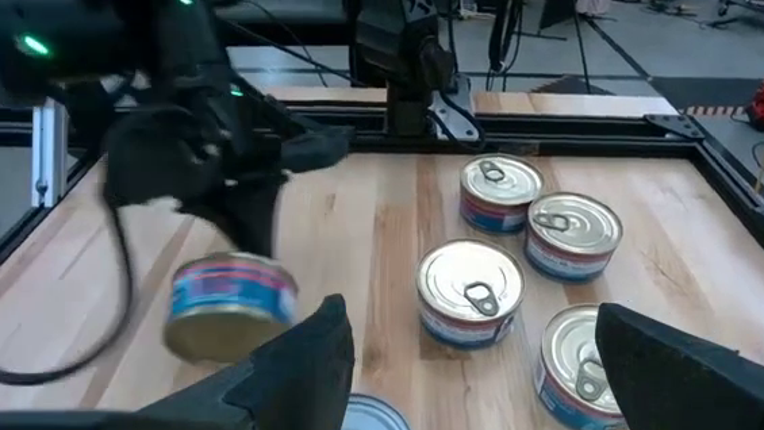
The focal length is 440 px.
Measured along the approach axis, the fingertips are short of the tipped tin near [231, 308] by 12.6 cm.
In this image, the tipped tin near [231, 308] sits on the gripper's left.
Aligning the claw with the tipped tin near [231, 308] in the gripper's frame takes 13.0 cm to the left and 6.7 cm down.
